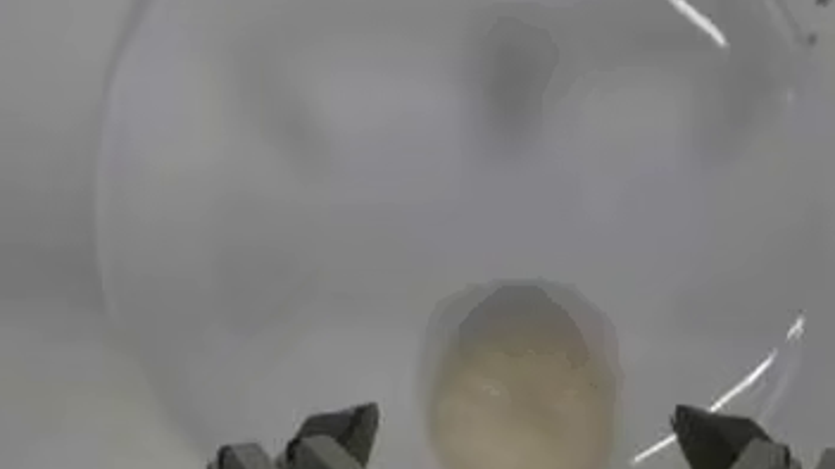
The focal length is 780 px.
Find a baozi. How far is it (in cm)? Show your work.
Location: (524, 386)
Edges: (434, 389), (612, 389)
Span in the image = 612 - 434 = 178 px
Physical span ≈ 8.2 cm
Depth = focal length · physical span / span in the image = 780 · 8.2 / 178 = 35.9 cm
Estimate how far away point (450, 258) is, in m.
0.351
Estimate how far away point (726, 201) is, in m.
0.367
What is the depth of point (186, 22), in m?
0.326
